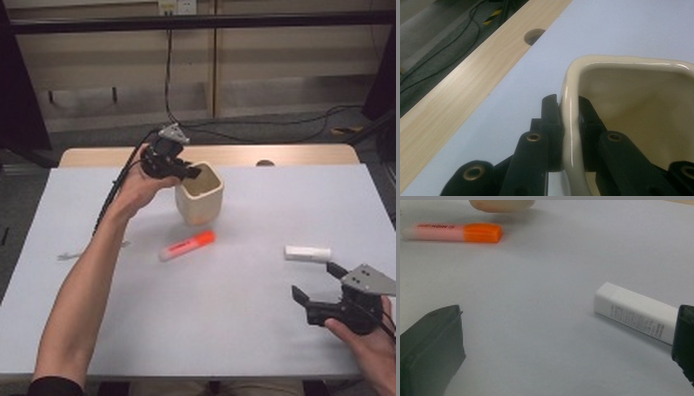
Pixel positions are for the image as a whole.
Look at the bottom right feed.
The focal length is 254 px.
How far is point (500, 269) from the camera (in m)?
0.251
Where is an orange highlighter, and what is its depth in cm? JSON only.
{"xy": [454, 233], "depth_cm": 29.1}
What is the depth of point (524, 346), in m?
0.178
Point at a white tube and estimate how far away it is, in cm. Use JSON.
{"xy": [636, 313], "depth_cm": 17.4}
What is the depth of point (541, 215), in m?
0.343
